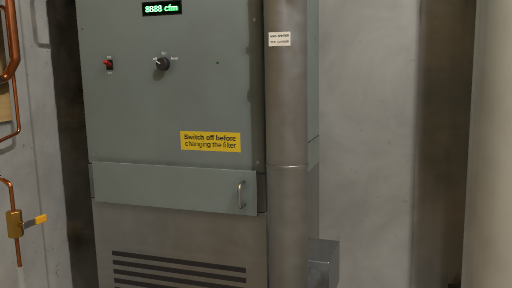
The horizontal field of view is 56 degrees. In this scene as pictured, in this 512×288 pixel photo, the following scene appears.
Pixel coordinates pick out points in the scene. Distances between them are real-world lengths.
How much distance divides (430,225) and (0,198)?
1.432m

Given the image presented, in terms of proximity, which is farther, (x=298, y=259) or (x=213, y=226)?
(x=213, y=226)

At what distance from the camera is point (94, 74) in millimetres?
1342

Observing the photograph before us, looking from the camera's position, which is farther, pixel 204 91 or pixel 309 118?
pixel 309 118

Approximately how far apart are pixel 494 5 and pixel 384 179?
31.52 inches

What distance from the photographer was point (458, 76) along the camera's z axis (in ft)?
5.470

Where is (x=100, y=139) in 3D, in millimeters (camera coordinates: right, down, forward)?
(-439, -13, 1373)

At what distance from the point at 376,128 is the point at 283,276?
2.681 feet

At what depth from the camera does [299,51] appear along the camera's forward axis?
1.085 metres

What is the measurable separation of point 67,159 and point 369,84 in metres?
1.088

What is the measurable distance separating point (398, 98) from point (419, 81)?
3.62 inches

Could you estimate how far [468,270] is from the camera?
1344 mm

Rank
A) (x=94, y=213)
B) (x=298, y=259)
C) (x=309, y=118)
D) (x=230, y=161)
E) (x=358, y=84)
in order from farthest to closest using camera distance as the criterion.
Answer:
(x=358, y=84), (x=309, y=118), (x=94, y=213), (x=230, y=161), (x=298, y=259)

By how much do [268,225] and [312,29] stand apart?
0.760m

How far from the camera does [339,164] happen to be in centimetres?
186.0

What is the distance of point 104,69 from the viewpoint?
52.28 inches

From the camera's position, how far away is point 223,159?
1254 mm

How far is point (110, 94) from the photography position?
4.381ft

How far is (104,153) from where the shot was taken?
4.515ft

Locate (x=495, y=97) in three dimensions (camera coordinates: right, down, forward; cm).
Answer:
(58.3, -11.3, 118.2)

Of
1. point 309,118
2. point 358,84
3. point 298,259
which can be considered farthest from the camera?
point 358,84

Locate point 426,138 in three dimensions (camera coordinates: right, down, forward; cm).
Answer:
(61.0, -2.0, 173.7)

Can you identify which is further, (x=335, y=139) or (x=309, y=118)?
(x=335, y=139)
